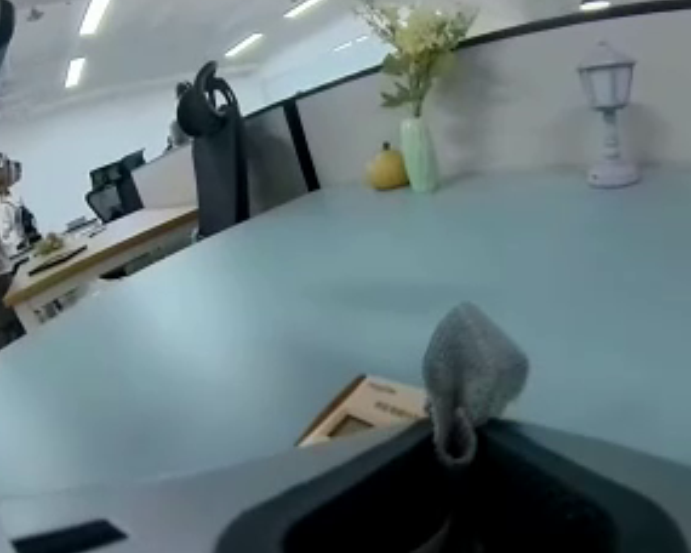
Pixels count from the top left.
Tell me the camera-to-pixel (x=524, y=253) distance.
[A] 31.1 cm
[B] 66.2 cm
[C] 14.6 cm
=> A
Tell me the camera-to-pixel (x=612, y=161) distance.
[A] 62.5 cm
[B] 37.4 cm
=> B
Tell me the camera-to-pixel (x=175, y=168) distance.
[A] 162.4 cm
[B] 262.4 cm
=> A
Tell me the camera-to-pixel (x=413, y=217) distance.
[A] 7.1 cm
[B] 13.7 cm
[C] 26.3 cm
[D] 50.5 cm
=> D
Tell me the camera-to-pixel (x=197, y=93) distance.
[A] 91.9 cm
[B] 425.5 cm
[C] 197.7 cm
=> A
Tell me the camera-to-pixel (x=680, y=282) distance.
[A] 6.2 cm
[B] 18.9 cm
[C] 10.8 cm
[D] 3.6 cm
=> B
